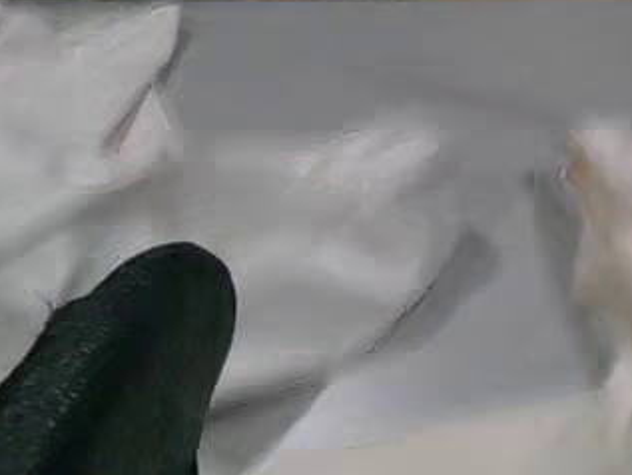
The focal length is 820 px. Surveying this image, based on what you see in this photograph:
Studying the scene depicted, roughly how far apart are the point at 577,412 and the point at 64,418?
163 mm

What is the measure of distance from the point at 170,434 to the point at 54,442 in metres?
0.018

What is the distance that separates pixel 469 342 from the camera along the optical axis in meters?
0.229

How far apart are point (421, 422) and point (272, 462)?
0.040m

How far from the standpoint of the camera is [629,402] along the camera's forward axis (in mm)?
200

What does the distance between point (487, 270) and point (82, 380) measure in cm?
19.4

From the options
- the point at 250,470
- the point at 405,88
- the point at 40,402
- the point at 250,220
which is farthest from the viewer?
the point at 405,88

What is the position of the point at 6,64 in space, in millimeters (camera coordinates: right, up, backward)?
(-151, 85, -419)

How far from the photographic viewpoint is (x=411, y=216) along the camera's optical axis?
26.2 centimetres

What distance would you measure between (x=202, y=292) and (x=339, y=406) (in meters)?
0.135

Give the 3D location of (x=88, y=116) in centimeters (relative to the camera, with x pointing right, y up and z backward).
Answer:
(-10.0, 5.3, -37.5)

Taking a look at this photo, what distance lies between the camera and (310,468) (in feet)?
0.680

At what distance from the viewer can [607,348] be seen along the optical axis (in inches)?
8.46

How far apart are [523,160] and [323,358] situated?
109 millimetres

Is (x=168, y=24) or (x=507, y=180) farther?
(x=168, y=24)

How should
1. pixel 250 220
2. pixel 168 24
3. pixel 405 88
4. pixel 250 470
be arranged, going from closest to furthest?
pixel 250 470, pixel 250 220, pixel 405 88, pixel 168 24

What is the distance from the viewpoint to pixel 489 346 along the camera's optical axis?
0.226 metres

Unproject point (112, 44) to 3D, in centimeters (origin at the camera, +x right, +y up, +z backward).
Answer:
(-10.2, 9.8, -42.6)

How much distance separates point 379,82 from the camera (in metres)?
0.355

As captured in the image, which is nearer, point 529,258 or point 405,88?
point 529,258

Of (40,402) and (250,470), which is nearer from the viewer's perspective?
(40,402)

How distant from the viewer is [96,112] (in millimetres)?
378

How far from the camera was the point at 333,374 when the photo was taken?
231 millimetres
